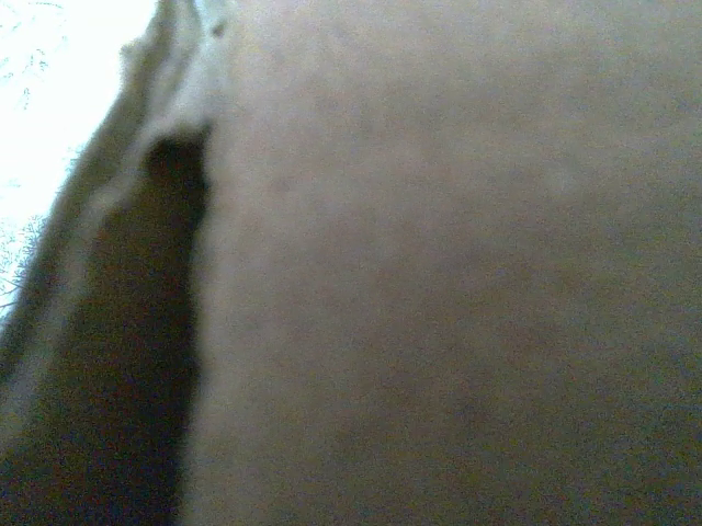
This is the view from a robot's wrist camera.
In this picture, how far from the camera is point (26,210) (cm)? -> It's about 21.1 cm away.
Checking: how far is point (23,112) from my camera right now (cm)? -> 23.5 cm from the camera.
How far does the camera sit from point (12,190) (cm)? -> Close to 21.7 cm.
Which one is closer to the lens, point (34,219) or point (91,53), in this image? -> point (34,219)
